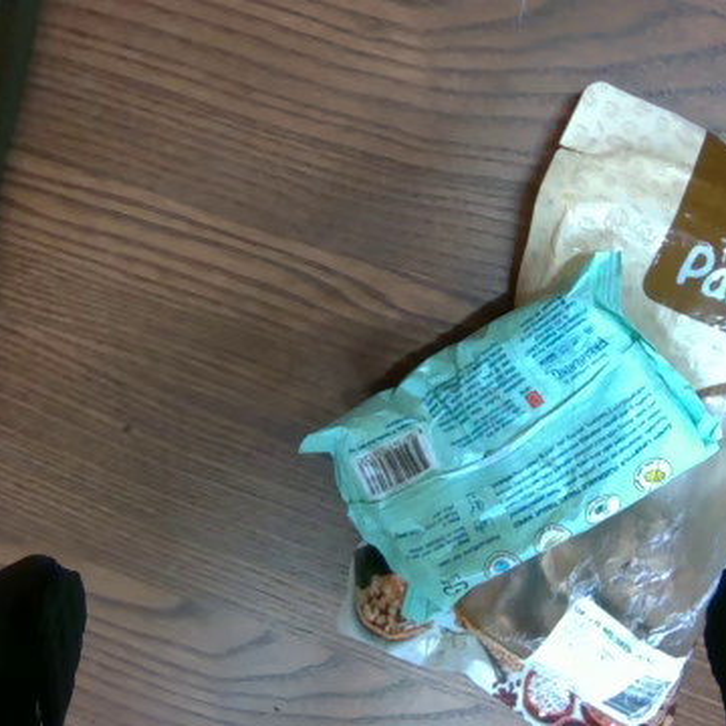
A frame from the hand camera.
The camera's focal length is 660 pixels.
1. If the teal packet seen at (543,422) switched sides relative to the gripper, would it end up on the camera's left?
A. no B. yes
B
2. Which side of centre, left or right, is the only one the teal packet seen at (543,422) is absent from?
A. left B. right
A
